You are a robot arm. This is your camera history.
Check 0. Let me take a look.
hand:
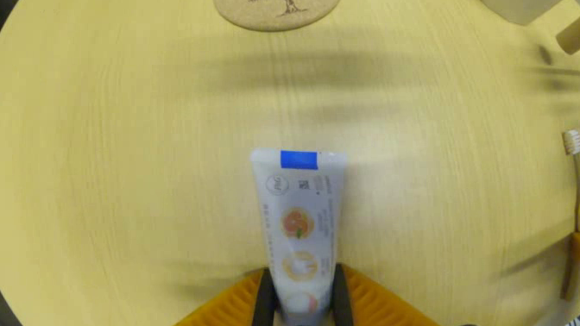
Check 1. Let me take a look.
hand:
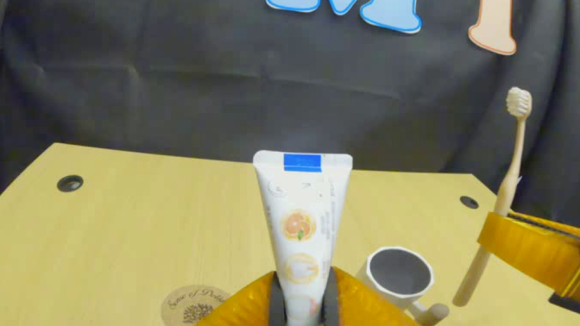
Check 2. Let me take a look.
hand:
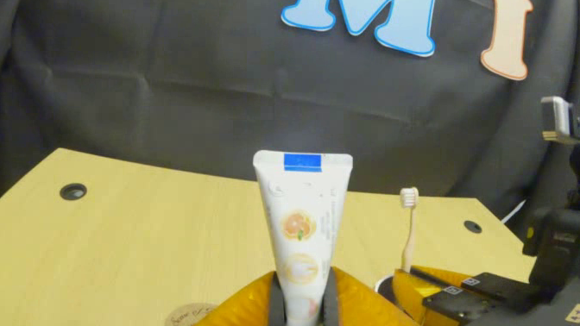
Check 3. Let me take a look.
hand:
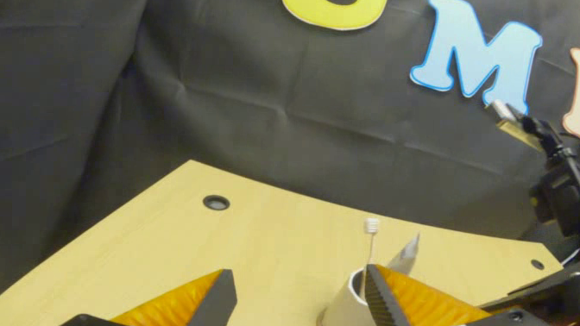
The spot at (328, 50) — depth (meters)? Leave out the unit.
0.726

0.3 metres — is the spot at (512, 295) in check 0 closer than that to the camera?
Yep.

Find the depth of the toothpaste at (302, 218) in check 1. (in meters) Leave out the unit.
0.102

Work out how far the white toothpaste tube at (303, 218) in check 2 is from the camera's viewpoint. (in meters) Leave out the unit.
0.101

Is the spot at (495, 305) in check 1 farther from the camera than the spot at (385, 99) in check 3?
Nope.

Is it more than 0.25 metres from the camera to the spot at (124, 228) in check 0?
Nope.

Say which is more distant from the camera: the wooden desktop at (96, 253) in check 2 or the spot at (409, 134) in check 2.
spot at (409, 134) in check 2

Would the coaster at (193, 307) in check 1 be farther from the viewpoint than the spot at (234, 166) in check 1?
Nope.

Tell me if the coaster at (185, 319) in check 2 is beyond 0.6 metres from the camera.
Nope.

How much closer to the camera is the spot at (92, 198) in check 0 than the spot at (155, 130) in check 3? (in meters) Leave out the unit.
0.759

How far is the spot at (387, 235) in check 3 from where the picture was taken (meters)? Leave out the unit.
0.671

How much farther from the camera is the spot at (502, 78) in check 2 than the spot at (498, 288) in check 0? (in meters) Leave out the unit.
0.526

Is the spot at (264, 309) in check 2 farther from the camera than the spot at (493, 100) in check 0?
Nope.

